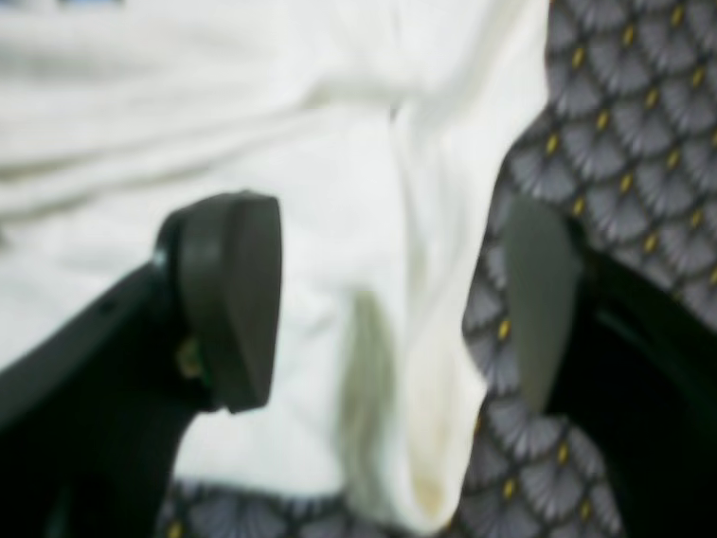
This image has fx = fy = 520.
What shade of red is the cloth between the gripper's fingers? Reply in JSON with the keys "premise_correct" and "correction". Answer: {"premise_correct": false, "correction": "The cloth is white, not red."}
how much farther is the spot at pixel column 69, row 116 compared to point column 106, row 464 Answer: Approximately 90 millimetres.
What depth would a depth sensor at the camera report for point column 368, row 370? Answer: Approximately 186 millimetres.
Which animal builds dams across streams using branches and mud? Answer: The beaver
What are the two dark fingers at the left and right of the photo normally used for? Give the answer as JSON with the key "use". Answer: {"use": "gripping and picking up objects"}
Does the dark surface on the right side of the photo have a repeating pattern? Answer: Yes, it does.
